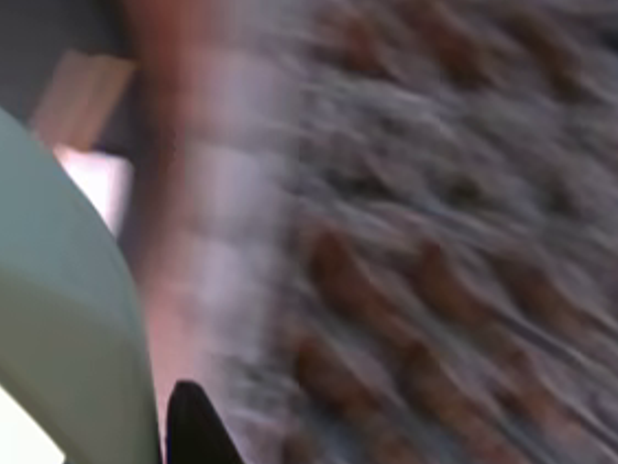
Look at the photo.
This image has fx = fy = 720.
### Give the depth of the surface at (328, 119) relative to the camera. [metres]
Maybe 0.37 metres.

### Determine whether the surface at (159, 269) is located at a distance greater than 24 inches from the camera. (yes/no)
No.

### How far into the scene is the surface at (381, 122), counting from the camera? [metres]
Looks like 0.37 metres.

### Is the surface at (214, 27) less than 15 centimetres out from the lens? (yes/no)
No.

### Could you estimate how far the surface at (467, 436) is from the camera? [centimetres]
42 centimetres from the camera.

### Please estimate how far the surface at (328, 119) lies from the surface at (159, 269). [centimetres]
Around 11 centimetres.

